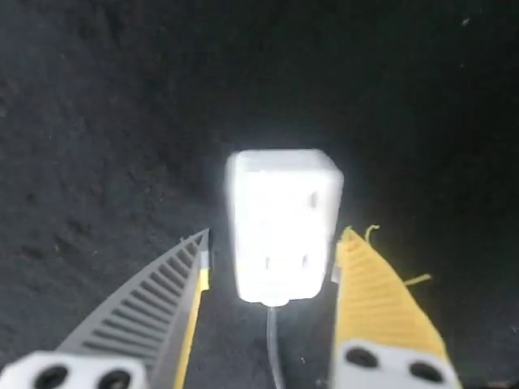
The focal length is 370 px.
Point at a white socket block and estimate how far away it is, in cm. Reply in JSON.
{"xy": [284, 192], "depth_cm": 10.8}
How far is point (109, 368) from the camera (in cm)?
6.9
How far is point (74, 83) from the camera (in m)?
0.118
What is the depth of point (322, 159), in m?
0.112
